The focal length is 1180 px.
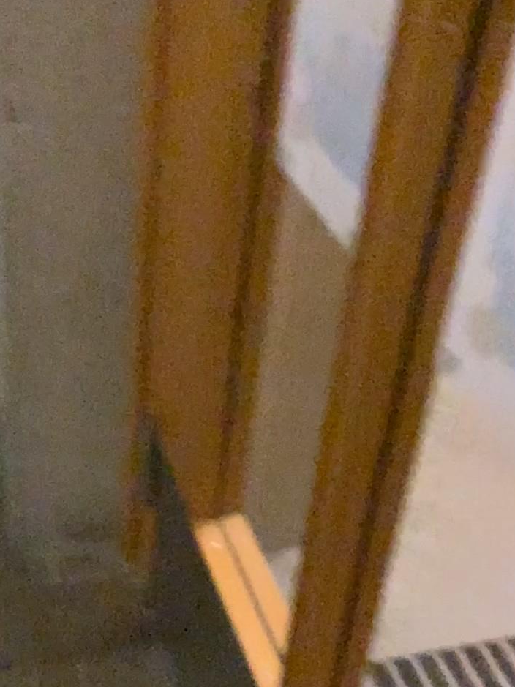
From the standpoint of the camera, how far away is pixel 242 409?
4.86 feet

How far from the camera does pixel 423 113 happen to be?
845 millimetres

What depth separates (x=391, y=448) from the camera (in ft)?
3.42

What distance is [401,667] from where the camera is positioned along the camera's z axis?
1.78 m

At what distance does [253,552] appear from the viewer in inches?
61.7

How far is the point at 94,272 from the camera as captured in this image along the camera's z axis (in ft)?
5.41

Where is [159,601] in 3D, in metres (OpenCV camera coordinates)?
(-0.14, 0.38, 1.70)

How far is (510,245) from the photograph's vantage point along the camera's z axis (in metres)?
0.81

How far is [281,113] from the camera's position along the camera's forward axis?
120 centimetres

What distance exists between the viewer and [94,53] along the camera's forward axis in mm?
1456

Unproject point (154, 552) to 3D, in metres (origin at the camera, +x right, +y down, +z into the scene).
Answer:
(-0.15, 0.30, 1.71)

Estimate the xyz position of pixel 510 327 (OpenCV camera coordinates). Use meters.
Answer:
(0.17, -0.01, 0.82)
